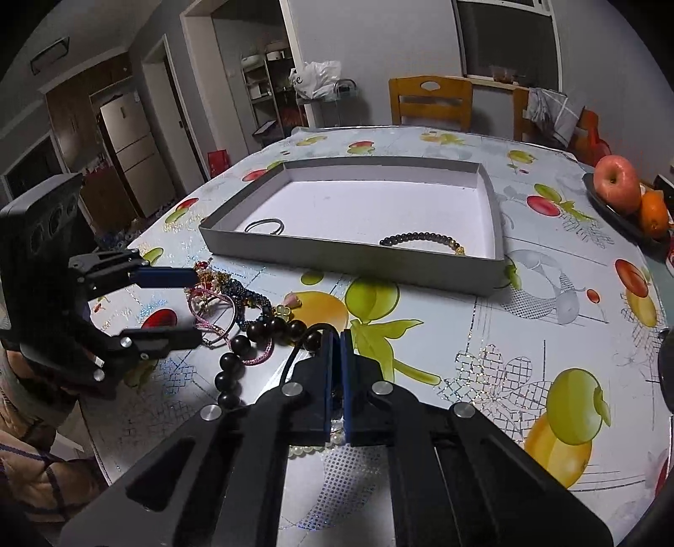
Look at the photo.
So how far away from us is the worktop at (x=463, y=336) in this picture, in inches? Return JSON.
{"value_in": 6.1}
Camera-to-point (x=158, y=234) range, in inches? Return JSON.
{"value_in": 14.9}
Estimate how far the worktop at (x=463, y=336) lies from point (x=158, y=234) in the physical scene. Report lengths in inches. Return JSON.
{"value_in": 18.5}
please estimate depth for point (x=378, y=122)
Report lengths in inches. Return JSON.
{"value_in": 50.1}
